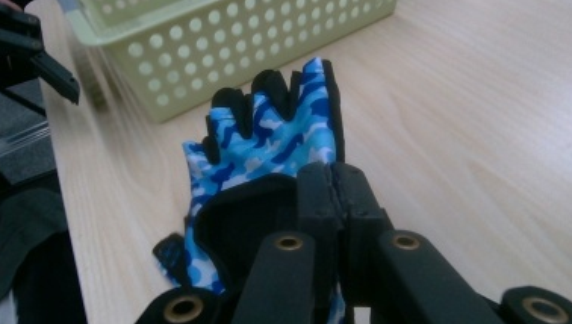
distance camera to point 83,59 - 14 inches
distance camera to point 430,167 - 9 inches
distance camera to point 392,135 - 10 inches
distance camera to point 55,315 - 12 inches
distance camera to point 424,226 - 8 inches
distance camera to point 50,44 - 15 inches
